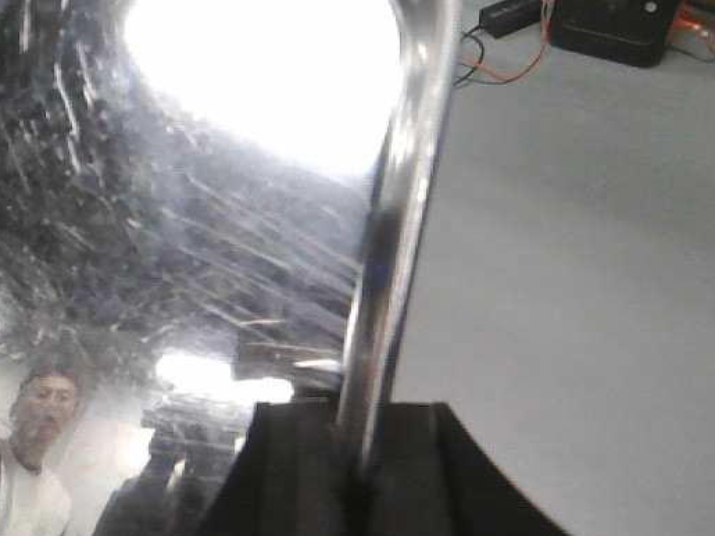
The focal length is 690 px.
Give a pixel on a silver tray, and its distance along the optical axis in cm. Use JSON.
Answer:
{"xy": [175, 204], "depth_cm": 15.4}

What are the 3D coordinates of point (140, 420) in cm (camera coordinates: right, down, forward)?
(-5.1, 3.6, 16.1)

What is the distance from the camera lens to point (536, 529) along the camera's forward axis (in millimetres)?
80

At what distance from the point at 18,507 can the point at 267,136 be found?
4.32 inches

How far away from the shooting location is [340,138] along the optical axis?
0.480 feet

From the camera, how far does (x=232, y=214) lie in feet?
0.501

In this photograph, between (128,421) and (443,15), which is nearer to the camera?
(443,15)

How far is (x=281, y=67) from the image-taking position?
147 millimetres

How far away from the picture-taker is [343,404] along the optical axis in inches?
4.56

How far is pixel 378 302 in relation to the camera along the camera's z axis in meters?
0.139

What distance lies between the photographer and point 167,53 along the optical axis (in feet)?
0.492

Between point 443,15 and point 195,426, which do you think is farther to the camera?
point 195,426

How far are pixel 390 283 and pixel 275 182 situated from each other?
1.37 inches

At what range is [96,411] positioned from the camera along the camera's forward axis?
163 mm

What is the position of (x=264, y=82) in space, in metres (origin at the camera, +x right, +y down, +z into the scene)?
(-0.020, -0.040, 0.149)

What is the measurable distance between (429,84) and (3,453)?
132mm

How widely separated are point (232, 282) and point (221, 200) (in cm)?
1.9
